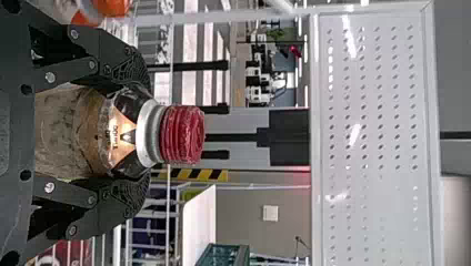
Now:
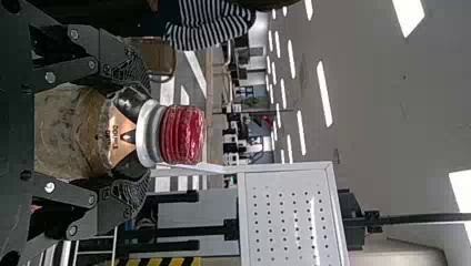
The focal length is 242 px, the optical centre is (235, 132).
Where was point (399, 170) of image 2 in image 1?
[441, 100]
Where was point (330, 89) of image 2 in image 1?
hidden
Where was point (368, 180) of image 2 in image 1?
hidden
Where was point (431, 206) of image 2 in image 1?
out of view
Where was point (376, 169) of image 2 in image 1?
hidden
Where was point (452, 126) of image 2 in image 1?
out of view
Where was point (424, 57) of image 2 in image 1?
out of view
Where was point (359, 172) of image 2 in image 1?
hidden
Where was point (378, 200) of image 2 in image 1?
hidden
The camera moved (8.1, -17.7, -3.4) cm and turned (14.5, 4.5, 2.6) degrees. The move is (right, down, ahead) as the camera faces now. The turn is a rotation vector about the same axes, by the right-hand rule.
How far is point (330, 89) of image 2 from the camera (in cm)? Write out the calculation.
Same point in image 1: hidden, so can't triangulate
Depth ≈ 412.8 cm
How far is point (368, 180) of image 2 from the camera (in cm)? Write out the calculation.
Same point in image 1: hidden, so can't triangulate
Depth ≈ 299.4 cm
